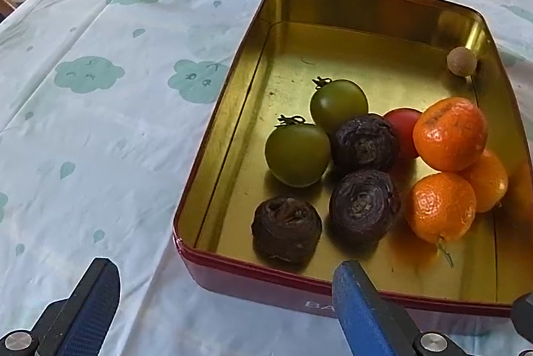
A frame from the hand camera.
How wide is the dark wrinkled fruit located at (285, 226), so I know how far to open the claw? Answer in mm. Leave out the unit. 35
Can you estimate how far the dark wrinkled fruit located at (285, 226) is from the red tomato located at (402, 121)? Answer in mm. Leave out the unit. 98
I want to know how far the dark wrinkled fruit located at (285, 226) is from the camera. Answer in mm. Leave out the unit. 185
